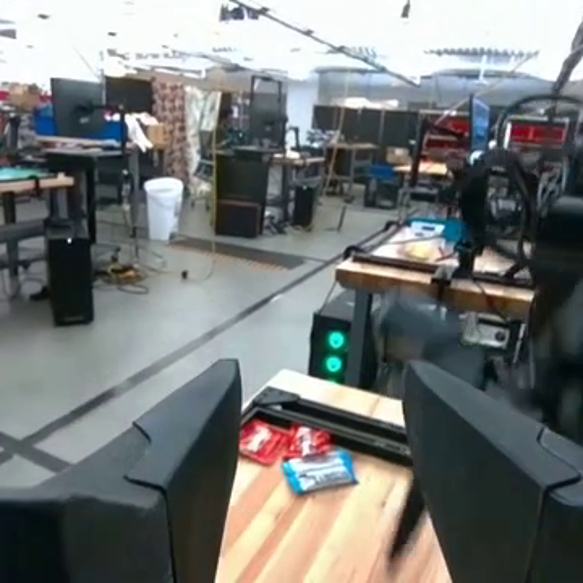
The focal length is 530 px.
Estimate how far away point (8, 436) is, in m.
2.274
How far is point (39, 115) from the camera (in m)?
4.374
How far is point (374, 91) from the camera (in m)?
5.667
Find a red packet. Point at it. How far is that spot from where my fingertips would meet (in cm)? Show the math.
Where the fingertips would meet: at (328, 388), depth ~ 11.0 cm
Red packet: at (311, 439), depth ~ 77.3 cm
Forward = object depth - fingertip depth = 77.3 - 11.0 = 66.3 cm
Right of the fingertips ~ 3.6 cm
Down from the fingertips ~ 19.2 cm
Distance = sqrt(forward**2 + right**2 + down**2) = sqrt(66.3**2 + 3.6**2 + 19.2**2) = 69.1 cm
